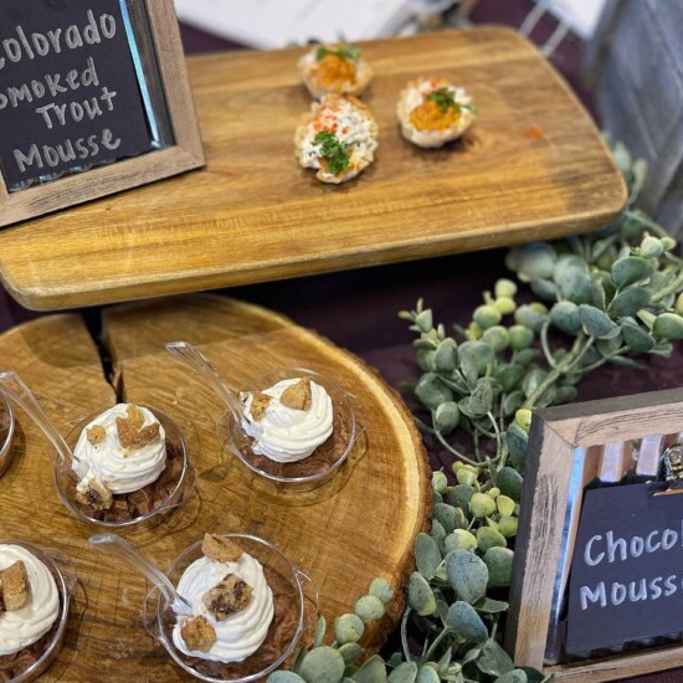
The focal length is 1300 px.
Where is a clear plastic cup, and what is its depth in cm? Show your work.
Pixel: (159, 509)
Edge pixels: (57, 492), (191, 468)
Size in pixels = √((191 − 57)² + (492 − 468)²) = 136 px
Physical size ≈ 6.6 cm
Depth = focal length × physical size / size in pixels = 1300 × 6.6 / 136 = 63.1 cm
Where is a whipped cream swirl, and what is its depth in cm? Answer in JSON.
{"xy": [4, 624], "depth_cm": 56.7}
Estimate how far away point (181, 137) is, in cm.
70.4
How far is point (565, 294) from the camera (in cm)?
70.9
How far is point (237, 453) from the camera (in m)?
0.636
